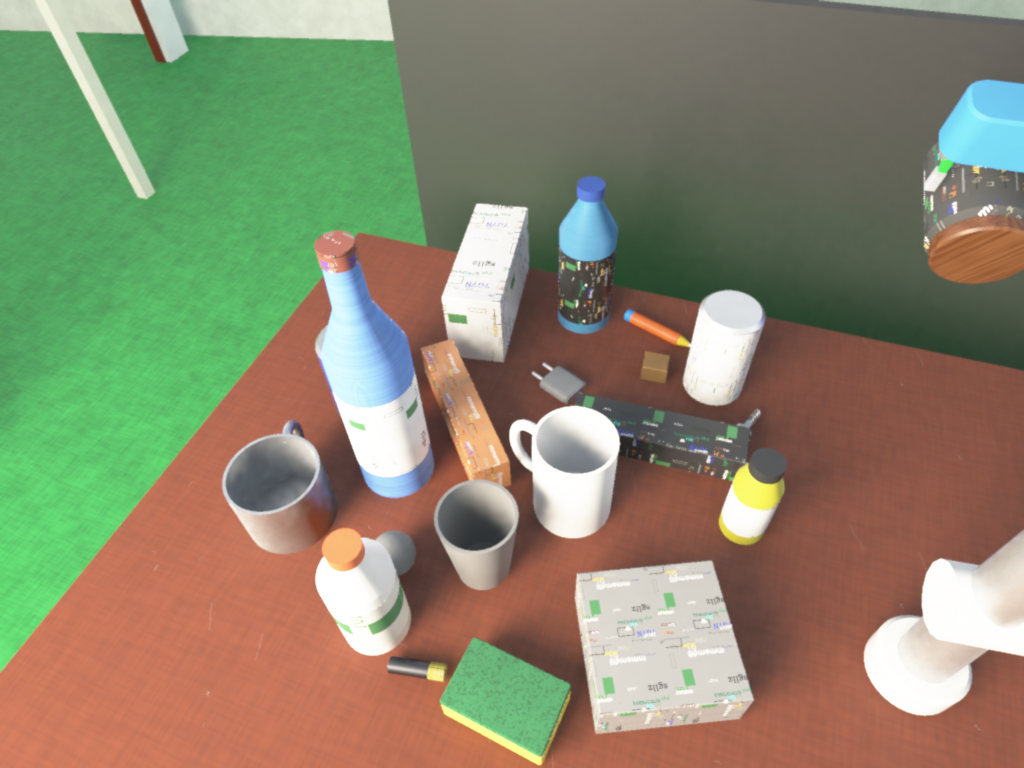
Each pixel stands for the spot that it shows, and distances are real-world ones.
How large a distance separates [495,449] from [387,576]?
192 millimetres

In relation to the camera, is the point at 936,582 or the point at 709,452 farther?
the point at 709,452

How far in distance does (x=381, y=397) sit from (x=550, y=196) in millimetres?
625

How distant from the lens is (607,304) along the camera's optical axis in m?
0.84

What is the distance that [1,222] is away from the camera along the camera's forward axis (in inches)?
89.75

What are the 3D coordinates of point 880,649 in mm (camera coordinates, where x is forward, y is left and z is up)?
(567, -305, -220)

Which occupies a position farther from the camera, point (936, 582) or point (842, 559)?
point (842, 559)

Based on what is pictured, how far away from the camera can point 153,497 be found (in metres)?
0.73

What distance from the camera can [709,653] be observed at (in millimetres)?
550

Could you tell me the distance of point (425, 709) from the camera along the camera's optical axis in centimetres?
58.1

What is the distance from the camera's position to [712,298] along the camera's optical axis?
0.72m

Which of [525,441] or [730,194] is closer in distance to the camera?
[525,441]

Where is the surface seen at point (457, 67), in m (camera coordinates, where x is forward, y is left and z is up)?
(1.000, 0.079, 0.461)

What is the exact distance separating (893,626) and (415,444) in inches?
17.73

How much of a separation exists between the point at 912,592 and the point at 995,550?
102 millimetres

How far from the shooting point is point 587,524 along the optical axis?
66.4cm

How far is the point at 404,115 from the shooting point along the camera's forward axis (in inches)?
104.25

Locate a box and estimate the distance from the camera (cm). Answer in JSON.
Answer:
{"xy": [487, 282], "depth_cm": 78.6}
